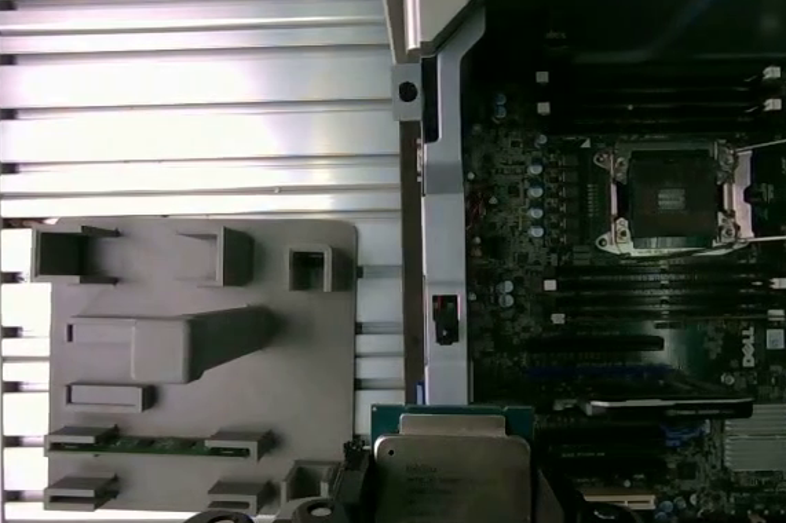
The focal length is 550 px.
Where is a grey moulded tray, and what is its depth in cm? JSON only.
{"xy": [203, 335], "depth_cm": 26.4}
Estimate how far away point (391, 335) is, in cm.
38.6
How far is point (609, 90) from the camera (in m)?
0.363
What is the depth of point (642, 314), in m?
0.364
